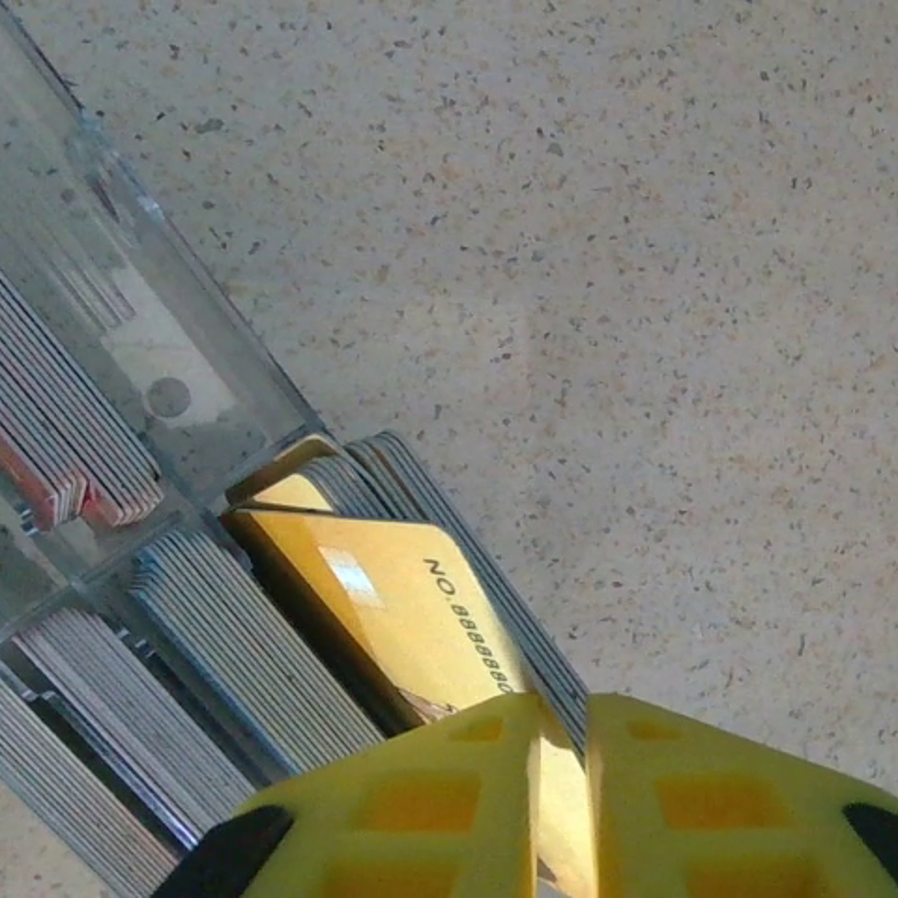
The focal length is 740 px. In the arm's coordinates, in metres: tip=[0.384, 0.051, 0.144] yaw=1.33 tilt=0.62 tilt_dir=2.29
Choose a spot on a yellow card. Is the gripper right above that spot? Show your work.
Yellow card: at (391, 599)
Where the gripper would land: (563, 728)
Gap right in the picture ≈ -0.018 m
Gap up in the picture ≈ 0.016 m
Picture right, in the arm's axes = (cos(yaw), sin(yaw)) = (cos(1.33), sin(1.33)) = (0.238, 0.971)
Picture up, in the arm's axes = (-sin(yaw), cos(yaw)) = (-0.971, 0.238)
Move = gap right × picture right + gap up × picture up = -0.018 × (0.238, 0.971) + 0.016 × (-0.971, 0.238) = (-0.020, -0.014) m
Goal = tip + move = (0.384, 0.051) + (-0.020, -0.014) = (0.364, 0.037) m
Distance to move = √((-0.020)² + (-0.014)²) = 0.024 m
Lined up (within 0.02 m)? 0.024 ≥ 0.02, so no
